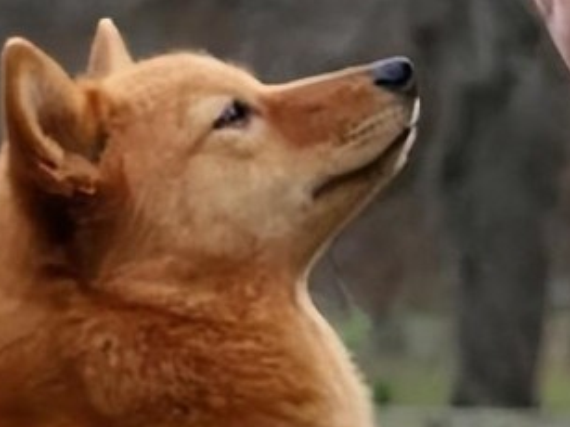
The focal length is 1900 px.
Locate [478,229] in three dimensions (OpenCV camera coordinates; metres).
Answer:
(0.77, 0.06, 7.59)

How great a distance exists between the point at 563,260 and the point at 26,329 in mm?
5419

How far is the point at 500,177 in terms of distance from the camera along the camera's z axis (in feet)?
25.0

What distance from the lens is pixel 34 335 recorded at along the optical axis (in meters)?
2.38

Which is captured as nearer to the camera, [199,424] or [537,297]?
[199,424]

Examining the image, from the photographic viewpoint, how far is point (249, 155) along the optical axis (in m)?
2.61

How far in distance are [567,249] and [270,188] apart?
5.15 m

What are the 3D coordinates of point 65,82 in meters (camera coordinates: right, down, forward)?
(-0.28, -0.17, 2.44)

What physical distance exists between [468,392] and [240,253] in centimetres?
508

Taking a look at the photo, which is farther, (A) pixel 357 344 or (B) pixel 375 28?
(B) pixel 375 28

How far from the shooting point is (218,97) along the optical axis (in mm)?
2654

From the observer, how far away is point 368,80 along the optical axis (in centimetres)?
266

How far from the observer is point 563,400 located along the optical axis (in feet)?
25.3

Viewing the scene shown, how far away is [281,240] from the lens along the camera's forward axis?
2.57m

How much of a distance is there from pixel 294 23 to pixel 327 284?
230cm

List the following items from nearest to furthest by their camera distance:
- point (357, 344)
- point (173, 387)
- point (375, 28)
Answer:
point (173, 387) → point (357, 344) → point (375, 28)

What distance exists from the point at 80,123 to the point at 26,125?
0.46ft

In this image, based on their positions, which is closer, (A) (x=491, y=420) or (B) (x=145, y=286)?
(B) (x=145, y=286)

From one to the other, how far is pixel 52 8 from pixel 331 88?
4.82 metres

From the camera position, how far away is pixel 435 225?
741 cm

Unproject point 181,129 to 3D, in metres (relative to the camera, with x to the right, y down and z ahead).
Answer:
(-0.14, -0.12, 2.60)

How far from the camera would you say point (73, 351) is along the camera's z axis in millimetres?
2368

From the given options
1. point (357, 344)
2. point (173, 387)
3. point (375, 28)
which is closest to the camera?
point (173, 387)
